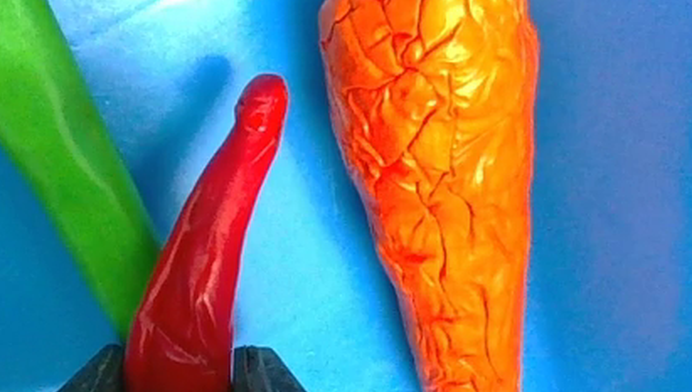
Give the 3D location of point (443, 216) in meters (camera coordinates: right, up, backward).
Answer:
(0.017, -0.004, -0.133)

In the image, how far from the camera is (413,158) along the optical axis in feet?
0.405

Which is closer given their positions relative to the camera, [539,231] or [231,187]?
[231,187]

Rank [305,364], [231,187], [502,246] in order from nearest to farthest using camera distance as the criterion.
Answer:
[231,187] < [502,246] < [305,364]

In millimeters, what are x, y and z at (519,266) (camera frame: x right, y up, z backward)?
(33, -14, -149)

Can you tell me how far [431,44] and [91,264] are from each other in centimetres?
6.6

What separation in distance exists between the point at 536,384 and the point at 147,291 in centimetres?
12.1

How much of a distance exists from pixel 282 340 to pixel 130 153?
0.057 meters

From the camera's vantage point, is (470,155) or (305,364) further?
(305,364)

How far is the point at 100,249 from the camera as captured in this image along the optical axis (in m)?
0.120

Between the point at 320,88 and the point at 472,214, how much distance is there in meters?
0.037

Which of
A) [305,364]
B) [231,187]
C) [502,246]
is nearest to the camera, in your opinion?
[231,187]

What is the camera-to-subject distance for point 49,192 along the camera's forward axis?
0.370 ft

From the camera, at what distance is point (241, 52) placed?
13.4 centimetres

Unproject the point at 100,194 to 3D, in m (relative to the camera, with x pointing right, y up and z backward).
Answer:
(-0.040, 0.000, -0.116)

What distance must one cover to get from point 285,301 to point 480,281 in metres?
0.041

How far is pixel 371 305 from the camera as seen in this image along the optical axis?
0.559 ft

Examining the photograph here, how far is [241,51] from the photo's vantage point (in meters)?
0.134

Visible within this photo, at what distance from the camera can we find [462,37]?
112mm

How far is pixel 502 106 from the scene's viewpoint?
123mm

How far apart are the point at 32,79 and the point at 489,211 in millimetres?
81

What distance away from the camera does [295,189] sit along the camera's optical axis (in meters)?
0.149
